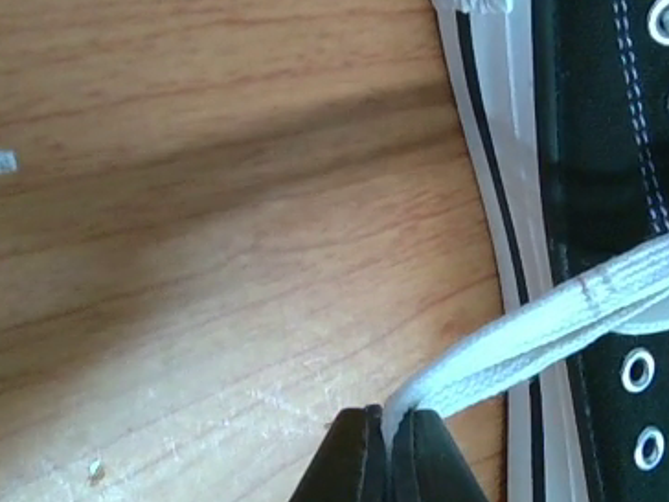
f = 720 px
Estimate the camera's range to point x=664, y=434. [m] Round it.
0.14 m
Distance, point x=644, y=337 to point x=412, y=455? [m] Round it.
0.08 m
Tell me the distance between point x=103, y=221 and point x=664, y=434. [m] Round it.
0.11 m
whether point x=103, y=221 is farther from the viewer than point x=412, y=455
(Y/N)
Y
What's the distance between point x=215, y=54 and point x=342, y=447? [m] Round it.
0.07 m
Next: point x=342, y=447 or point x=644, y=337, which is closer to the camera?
Point x=342, y=447
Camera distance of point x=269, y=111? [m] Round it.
0.12 m
